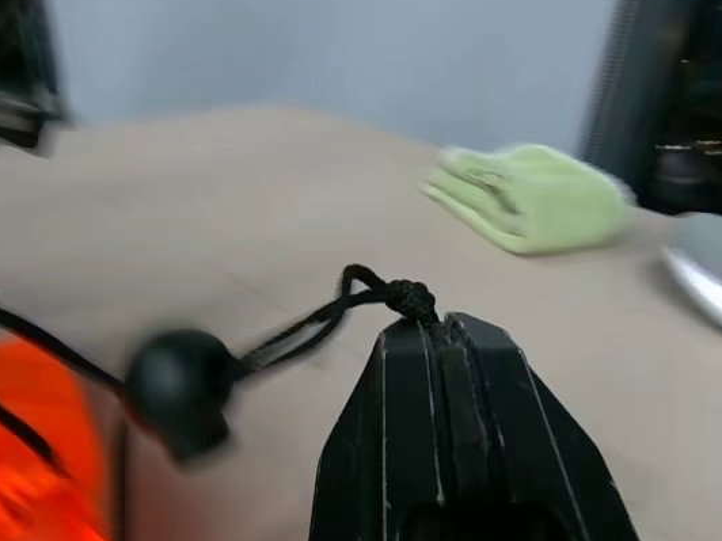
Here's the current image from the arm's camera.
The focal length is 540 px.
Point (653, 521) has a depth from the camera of 0.20m.
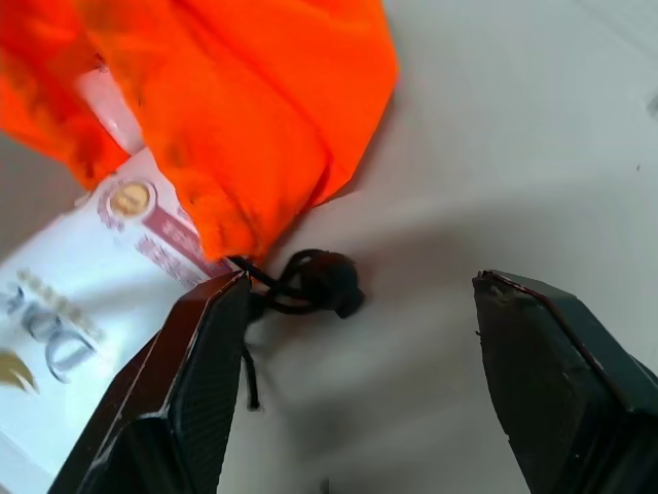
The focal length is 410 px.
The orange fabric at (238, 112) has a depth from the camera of 0.12m.
